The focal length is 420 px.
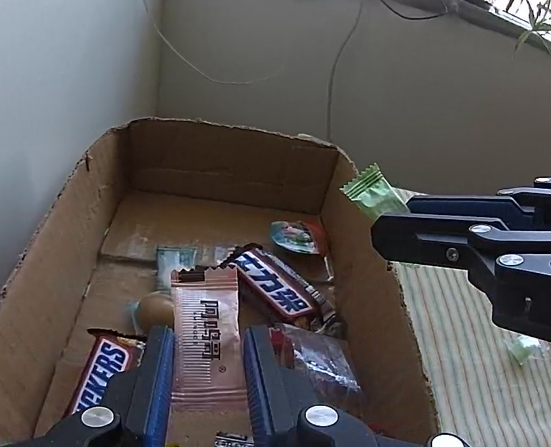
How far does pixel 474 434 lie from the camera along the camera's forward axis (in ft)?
0.664

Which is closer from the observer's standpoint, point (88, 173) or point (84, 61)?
point (88, 173)

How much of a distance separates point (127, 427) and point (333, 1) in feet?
2.192

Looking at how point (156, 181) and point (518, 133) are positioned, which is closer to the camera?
point (156, 181)

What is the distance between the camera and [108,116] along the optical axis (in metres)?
0.443

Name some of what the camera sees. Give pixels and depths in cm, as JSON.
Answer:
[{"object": "pink snack pack", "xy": [207, 335], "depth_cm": 12.2}]

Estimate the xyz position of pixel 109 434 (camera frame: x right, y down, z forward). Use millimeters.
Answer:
(-30, 41, 67)

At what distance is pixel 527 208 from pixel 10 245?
310 mm

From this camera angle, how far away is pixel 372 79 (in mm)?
671

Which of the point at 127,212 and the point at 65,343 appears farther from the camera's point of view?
the point at 127,212

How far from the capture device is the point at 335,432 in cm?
7.2

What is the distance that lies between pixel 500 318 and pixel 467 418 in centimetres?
15.5

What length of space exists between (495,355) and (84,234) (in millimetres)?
288

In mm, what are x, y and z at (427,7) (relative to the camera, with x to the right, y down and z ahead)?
(266, -354, 594)

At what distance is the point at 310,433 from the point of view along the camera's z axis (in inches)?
2.86

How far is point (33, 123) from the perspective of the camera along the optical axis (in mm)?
263

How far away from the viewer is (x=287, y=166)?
0.310m

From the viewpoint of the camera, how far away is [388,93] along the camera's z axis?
68.4cm
